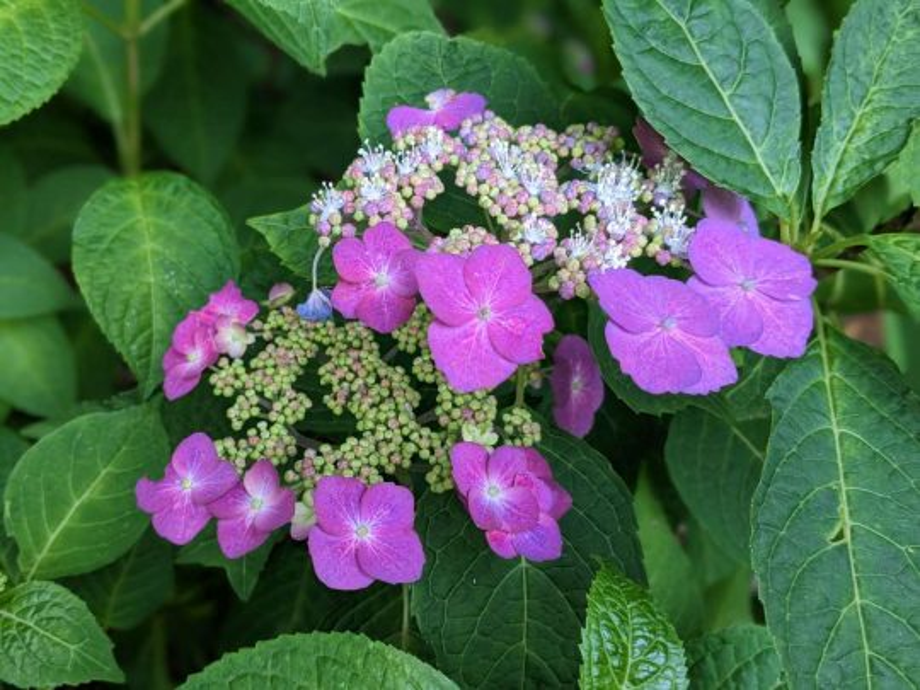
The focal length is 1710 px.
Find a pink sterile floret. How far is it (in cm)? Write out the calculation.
Location: (663, 333)
Endpoints: (595, 275), (721, 387)
Size in pixels = √((721 - 595)² + (387 - 275)²) = 169 px
Actual size ≈ 3.4 cm
Depth = focal length · actual size / size in pixels = 1710 · 3.4 / 169 = 34.4 cm
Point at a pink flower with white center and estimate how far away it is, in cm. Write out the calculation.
Location: (481, 316)
Endpoints: (465, 258), (500, 382)
Size in pixels = √((500 - 465)² + (382 - 258)²) = 129 px
Actual size ≈ 2.6 cm
Depth = focal length · actual size / size in pixels = 1710 · 2.6 / 129 = 34.5 cm
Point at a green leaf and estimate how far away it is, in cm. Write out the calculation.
Location: (321, 667)
Endpoints: (181, 687), (440, 673)
Size in pixels = √((440 - 181)² + (687 - 673)²) = 259 px
Actual size ≈ 5.5 cm
Depth = focal length · actual size / size in pixels = 1710 · 5.5 / 259 = 36.3 cm
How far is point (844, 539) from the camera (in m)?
0.370
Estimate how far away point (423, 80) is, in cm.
41.8
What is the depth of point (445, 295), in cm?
34.2
